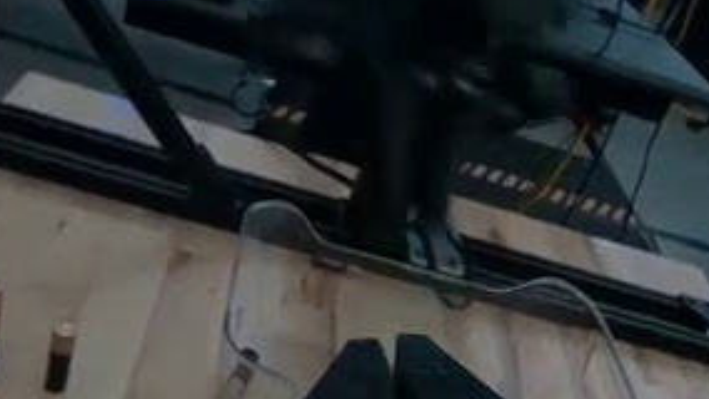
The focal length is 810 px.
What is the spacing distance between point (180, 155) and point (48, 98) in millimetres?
181

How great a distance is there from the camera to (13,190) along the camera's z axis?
0.636 m

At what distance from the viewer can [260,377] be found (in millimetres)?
555

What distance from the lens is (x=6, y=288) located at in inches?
21.33

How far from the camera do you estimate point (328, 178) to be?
0.814 meters

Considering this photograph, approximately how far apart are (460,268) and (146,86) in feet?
1.012

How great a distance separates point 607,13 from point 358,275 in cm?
65.9

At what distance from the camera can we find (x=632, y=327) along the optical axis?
75.9cm

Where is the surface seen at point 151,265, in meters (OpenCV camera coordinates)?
(-0.158, 0.051, 0.617)

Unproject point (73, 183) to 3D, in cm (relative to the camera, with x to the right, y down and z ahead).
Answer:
(-23.5, -1.4, 66.5)

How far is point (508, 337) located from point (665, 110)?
1.570 ft

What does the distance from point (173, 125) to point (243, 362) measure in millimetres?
212

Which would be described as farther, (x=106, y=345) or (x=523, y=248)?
(x=523, y=248)

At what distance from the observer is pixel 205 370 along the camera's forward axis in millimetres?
544

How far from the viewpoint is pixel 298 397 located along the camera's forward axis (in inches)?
21.68

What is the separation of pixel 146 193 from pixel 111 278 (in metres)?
0.106

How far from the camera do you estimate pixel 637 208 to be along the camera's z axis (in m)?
3.347

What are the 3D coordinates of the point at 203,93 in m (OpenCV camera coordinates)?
(-0.511, -0.355, 2.717)

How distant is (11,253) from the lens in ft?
1.879
